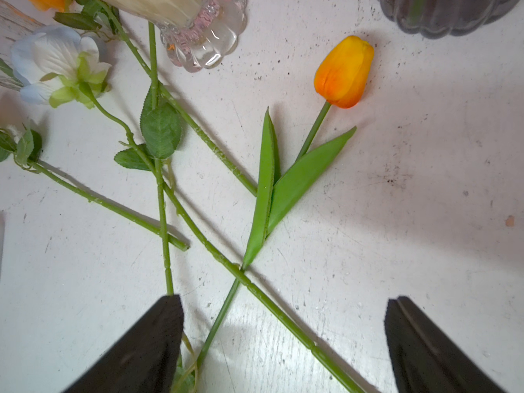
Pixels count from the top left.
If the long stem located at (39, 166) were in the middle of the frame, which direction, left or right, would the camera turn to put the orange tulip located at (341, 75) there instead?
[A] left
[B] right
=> [B] right
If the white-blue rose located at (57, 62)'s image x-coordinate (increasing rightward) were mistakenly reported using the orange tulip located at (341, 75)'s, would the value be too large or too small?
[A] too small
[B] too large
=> [B] too large
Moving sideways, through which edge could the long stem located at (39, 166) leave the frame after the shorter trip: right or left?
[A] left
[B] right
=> [A] left
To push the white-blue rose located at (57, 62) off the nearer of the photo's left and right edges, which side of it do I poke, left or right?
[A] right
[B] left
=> [A] right
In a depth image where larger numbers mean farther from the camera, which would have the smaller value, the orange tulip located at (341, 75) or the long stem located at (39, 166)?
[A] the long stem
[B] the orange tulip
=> [B] the orange tulip
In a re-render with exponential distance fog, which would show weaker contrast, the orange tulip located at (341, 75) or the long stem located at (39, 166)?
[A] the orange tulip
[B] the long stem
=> [B] the long stem
